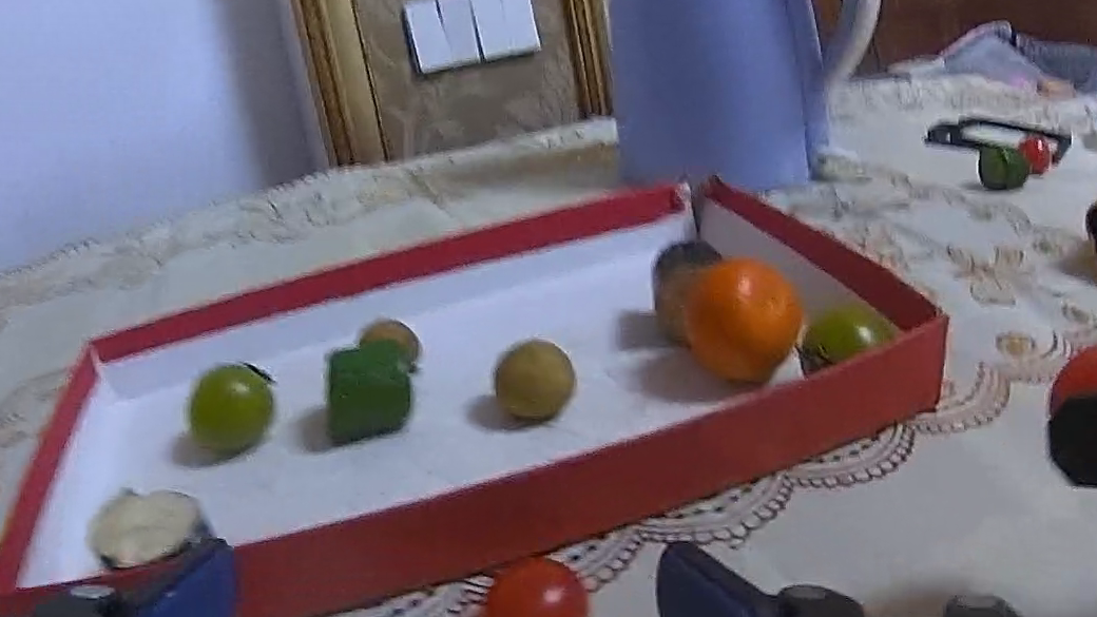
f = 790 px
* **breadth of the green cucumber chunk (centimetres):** 3.1
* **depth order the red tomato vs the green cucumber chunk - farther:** green cucumber chunk
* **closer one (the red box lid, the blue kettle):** red box lid
